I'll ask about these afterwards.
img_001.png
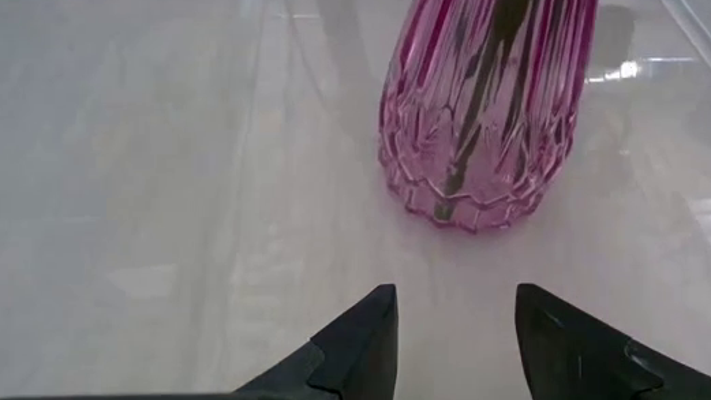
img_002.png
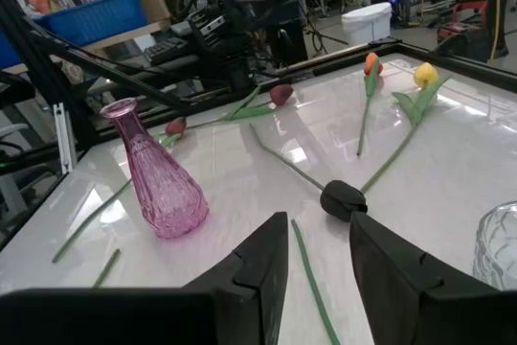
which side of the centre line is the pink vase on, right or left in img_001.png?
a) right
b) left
a)
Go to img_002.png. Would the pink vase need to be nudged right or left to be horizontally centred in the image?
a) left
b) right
b)
